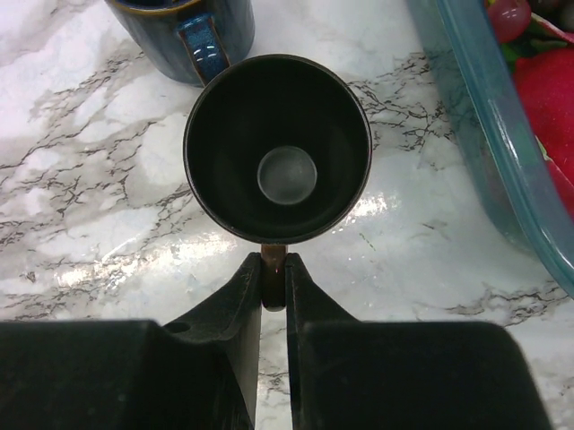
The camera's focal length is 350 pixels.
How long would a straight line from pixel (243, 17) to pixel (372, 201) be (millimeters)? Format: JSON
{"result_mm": 120}
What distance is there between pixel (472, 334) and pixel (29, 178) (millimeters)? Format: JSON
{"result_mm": 258}
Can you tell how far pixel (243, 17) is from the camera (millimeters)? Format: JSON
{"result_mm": 174}
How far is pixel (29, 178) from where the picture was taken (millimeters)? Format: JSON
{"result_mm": 216}
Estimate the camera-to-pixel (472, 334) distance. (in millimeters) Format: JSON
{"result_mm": 33}
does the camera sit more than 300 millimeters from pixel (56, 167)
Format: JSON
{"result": false}
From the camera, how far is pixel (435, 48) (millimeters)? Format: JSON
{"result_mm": 213}
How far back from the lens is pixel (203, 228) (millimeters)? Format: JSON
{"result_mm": 210}
